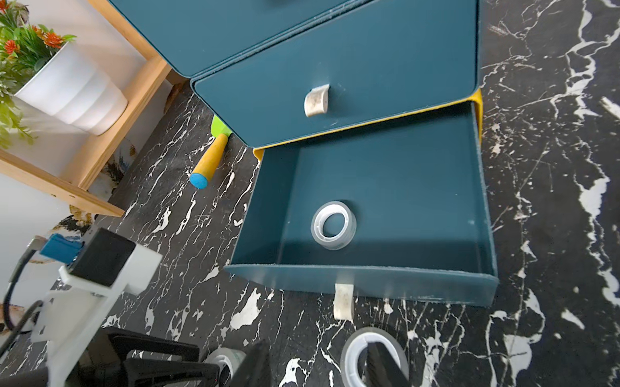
depth excess of the spot at pixel x=594, y=71 over the spot at pixel x=607, y=160: 0.033 m.
depth excess of the spot at pixel x=16, y=115 over the spot at pixel x=408, y=307: 0.300 m.
depth excess of the spot at pixel x=70, y=22 over the spot at pixel x=479, y=172: 0.409 m.
the spot at pixel x=541, y=279 distance from viewpoint: 0.167 m.
the spot at pixel x=541, y=279 / the spot at pixel x=70, y=22 distance: 0.840 m.
3D dist the spot at pixel x=607, y=160 to the spot at pixel x=16, y=115: 0.797 m.
